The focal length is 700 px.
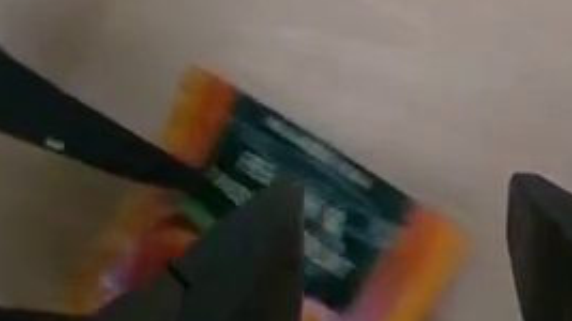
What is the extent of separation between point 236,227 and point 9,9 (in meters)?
0.110

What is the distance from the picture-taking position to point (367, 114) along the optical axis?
0.438ft

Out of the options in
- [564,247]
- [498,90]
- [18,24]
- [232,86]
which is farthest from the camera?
[18,24]

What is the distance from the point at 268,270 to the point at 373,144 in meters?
0.064

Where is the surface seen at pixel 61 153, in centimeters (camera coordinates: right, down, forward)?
(-4.2, -0.2, 13.8)

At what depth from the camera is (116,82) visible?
0.155 m

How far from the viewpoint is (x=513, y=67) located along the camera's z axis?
12.3cm

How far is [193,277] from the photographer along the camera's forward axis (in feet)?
0.235

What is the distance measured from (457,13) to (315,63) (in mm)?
29

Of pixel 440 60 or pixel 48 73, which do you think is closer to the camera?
pixel 440 60

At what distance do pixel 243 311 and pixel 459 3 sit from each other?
3.32 inches

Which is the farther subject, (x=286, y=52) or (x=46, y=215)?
(x=46, y=215)

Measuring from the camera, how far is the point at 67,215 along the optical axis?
159 millimetres

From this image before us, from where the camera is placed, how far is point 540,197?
90 mm

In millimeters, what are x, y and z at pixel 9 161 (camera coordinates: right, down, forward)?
(-62, 0, 165)

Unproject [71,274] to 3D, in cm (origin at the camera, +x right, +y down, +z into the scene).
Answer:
(-4.5, 2.4, 15.8)

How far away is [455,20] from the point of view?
128 millimetres

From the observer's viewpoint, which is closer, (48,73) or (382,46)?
(382,46)

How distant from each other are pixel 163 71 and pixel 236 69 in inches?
0.67

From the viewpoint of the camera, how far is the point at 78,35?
15.9 centimetres

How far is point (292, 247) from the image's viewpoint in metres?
0.082

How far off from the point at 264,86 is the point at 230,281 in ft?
0.250

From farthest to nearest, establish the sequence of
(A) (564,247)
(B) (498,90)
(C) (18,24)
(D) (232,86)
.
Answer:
(C) (18,24) → (D) (232,86) → (B) (498,90) → (A) (564,247)
